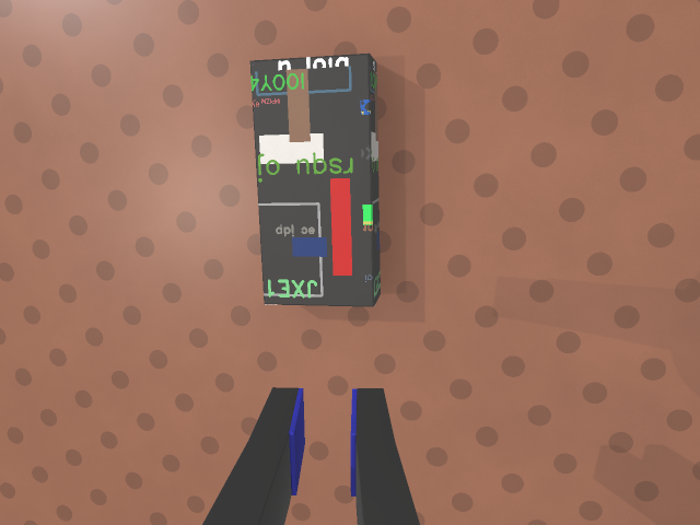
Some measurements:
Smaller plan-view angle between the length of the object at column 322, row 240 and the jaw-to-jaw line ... 88°
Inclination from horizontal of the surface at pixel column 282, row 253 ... 0°
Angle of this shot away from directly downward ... 15°
